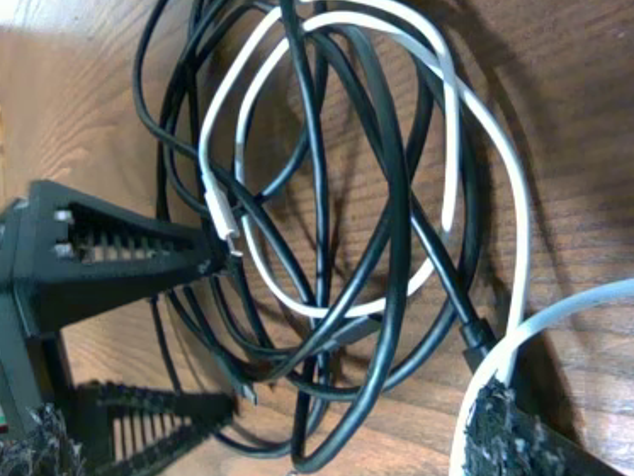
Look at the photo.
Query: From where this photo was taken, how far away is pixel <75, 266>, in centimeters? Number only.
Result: 16
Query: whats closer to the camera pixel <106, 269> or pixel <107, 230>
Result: pixel <106, 269>
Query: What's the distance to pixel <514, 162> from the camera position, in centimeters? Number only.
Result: 14
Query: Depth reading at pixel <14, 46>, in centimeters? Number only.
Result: 71
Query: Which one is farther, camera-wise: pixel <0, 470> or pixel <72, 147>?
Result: pixel <72, 147>
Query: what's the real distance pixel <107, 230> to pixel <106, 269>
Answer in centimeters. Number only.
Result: 3
